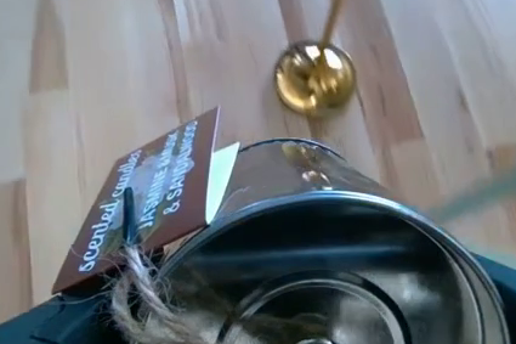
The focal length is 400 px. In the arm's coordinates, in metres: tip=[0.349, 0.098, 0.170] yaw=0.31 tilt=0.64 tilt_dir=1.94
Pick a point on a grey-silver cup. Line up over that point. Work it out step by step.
Grey-silver cup: pixel (311, 252)
Where the gripper would land: (307, 258)
Error right in the picture: about -0.001 m
Error up in the picture: about -0.003 m
Picture right, in the arm's axes = (cos(yaw), sin(yaw)) = (cos(0.31), sin(0.31)) = (0.952, 0.305)
Picture up, in the arm's axes = (-sin(yaw), cos(yaw)) = (-0.305, 0.952)
Move = error right * picture right + error up * picture up = -0.001 * (0.952, 0.305) + (-0.003) * (-0.305, 0.952) = (0.000, -0.003) m
Goal = tip + move = (0.349, 0.098) + (0.000, -0.003) = (0.349, 0.095) m
Length of the move = sqrt(0.000^2 + (-0.003)^2) = 0.003 m
Lined up before moving (within 0.02 m)? 0.003 < 0.02, so yes
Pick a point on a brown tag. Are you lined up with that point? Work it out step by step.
Brown tag: pixel (147, 197)
Where the gripper would land: (307, 258)
Error right in the picture: about -0.035 m
Error up in the picture: about 0.009 m
Picture right, in the arm's axes = (cos(yaw), sin(yaw)) = (cos(0.31), sin(0.31)) = (0.952, 0.305)
Picture up, in the arm's axes = (-sin(yaw), cos(yaw)) = (-0.305, 0.952)
Move = error right * picture right + error up * picture up = -0.035 * (0.952, 0.305) + 0.009 * (-0.305, 0.952) = (-0.036, -0.002) m
Goal = tip + move = (0.349, 0.098) + (-0.036, -0.002) = (0.313, 0.096) m
Length of the move = sqrt((-0.036)^2 + (-0.002)^2) = 0.036 m
Lined up (within 0.02 m)? 0.036 >= 0.02, so no
